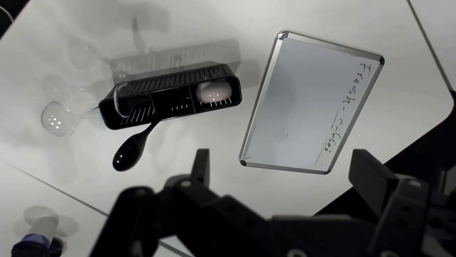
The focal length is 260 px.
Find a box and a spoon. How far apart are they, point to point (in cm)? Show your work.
Box: pixel (177, 79), depth: about 52.3 cm
Spoon: pixel (129, 151), depth: about 43.3 cm
Difference across the image: about 15.1 cm
Depth difference = 52.3 - 43.3 = 9.0 cm
Total distance = sqrt(difference across the image^2 + depth difference^2) = sqrt(15.1^2 + 9.0^2) = 17.6 cm
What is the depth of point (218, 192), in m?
0.767
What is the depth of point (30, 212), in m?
0.684
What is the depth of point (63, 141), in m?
0.615
